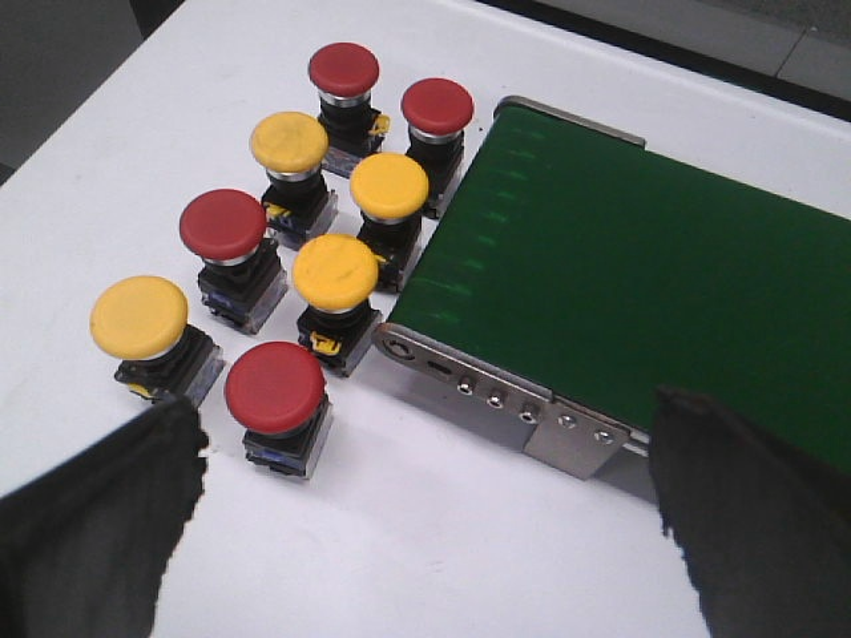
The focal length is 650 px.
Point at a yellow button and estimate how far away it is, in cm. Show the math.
Pixel: (137, 319)
Edges: (91, 318), (186, 318)
Size in the image = 186 - 91 = 95 px
Real size ~ 3.7 cm
Depth = focal length * real size / size in the image = 650 * 3.7 / 95 = 25.3 cm
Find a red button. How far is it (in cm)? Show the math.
Pixel: (275, 382)
Edges: (240, 422), (309, 353)
Size in the image = sqrt((309 - 240)**2 + (422 - 353)**2) = 98 px
Real size ~ 3.7 cm
Depth = focal length * real size / size in the image = 650 * 3.7 / 98 = 24.5 cm
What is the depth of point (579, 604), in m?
0.293
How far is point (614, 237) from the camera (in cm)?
31.1
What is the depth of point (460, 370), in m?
0.276
